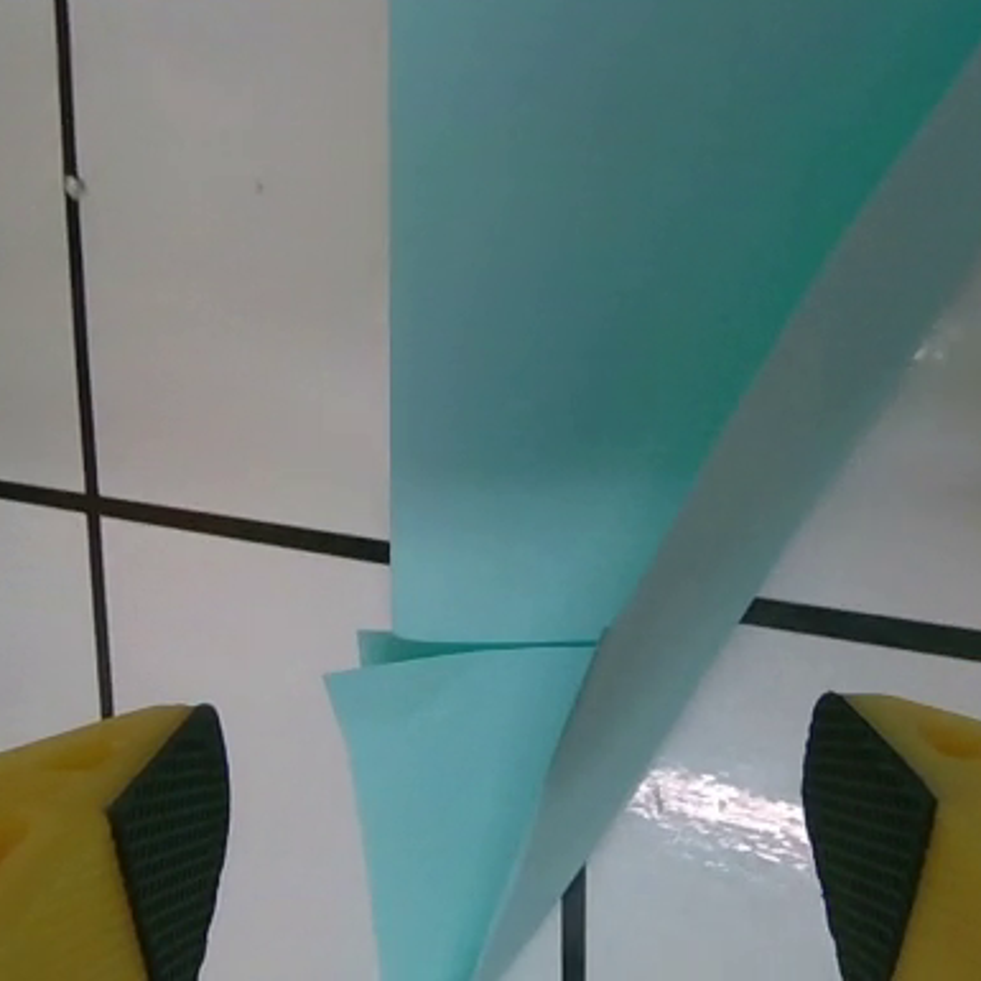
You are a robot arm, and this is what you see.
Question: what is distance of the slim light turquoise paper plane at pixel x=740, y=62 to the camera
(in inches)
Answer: About 4.9 inches

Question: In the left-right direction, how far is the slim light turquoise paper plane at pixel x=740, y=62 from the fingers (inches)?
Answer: Right 1.1 inches

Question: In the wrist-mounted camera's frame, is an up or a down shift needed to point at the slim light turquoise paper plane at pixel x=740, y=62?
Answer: Up

